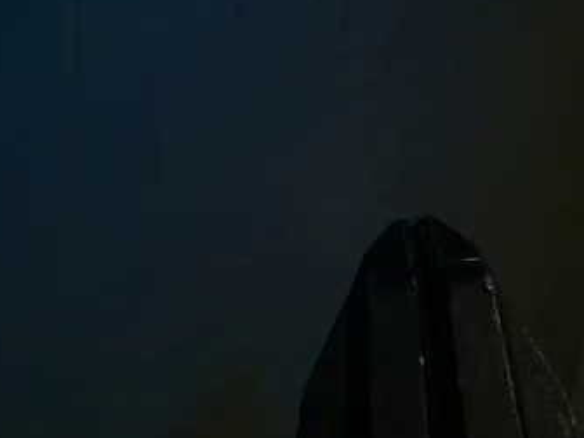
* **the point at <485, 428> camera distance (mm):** 70
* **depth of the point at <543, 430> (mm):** 71
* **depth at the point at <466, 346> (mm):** 76
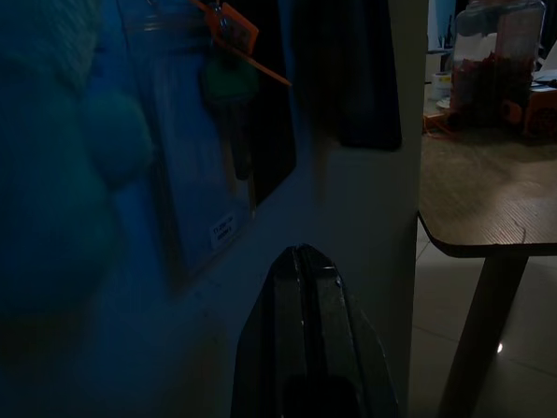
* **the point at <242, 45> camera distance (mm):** 133
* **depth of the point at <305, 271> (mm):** 84
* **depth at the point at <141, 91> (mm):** 116
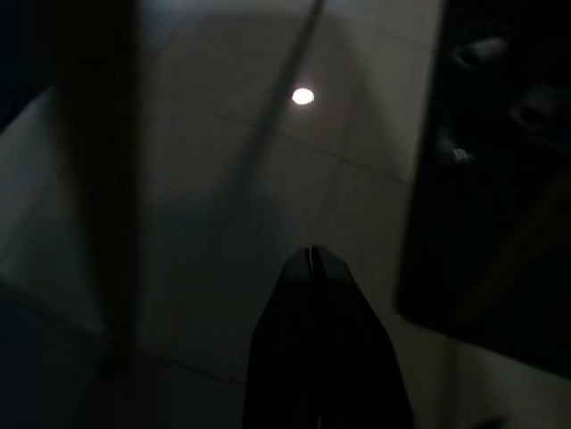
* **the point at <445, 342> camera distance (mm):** 788
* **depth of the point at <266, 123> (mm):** 934
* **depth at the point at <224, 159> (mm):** 865
